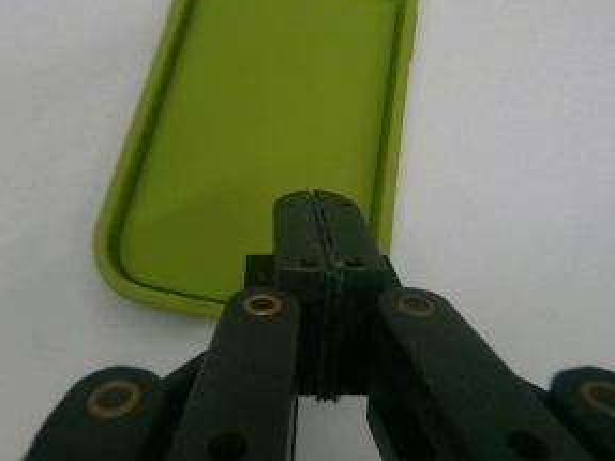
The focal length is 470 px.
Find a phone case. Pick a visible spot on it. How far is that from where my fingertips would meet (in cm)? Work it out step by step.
Where the fingertips would meet: pixel (306, 230), depth: about 11.2 cm
Phone case: pixel (268, 119), depth: about 14.4 cm
Ahead = object depth - fingertip depth = 14.4 - 11.2 = 3.2 cm
Right of the fingertips: about -0.9 cm
Down from the fingertips: about -3.3 cm
Total distance = sqrt(ahead^2 + right^2 + down^2) = sqrt(3.2^2 + (-0.9)^2 + (-3.3)^2) = 4.7 cm
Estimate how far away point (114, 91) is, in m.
0.14
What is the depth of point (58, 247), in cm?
12.7
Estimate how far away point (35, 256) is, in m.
0.13
